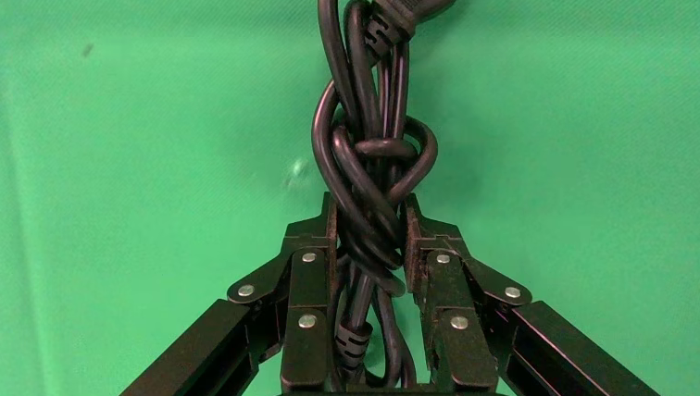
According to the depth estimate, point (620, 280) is 19 centimetres from the camera.
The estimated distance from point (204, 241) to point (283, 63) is 10 centimetres.
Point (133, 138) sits 20 centimetres from the camera.
